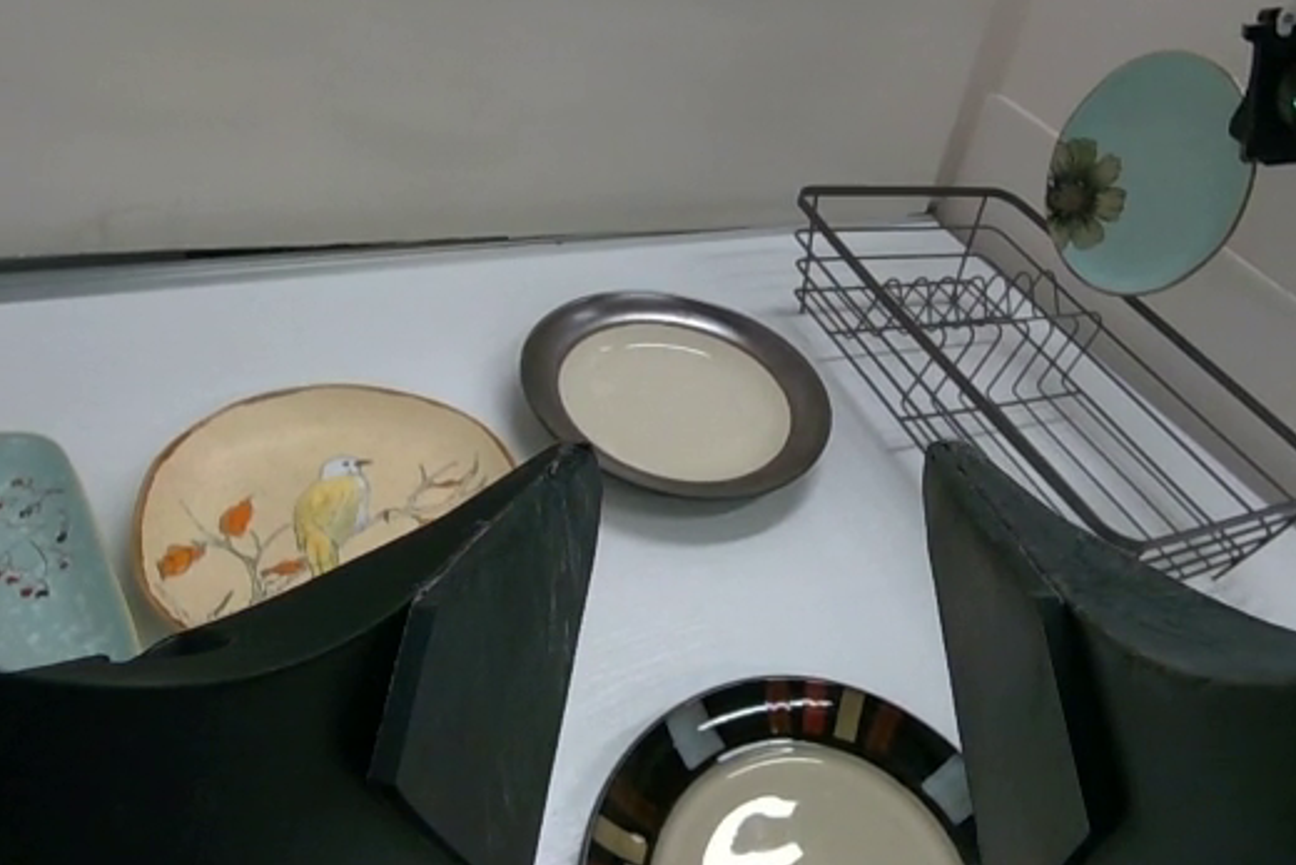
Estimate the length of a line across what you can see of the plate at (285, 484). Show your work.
Physical size ≈ 18.2 cm
Opposite edges: (138, 556), (448, 407)
Size in pixels = √((448 - 138)² + (556 - 407)²) = 344 px
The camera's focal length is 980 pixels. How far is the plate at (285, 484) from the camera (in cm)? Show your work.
Distance = focal length × physical size / size in pixels = 980 × 18.2 / 344 = 51.8 cm
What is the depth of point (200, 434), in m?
0.540
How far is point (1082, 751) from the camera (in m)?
0.070
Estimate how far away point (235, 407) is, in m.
0.559
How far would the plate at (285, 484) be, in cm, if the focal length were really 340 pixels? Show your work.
Distance = focal length × physical size / size in pixels = 340 × 18.2 / 344 = 18.0 cm
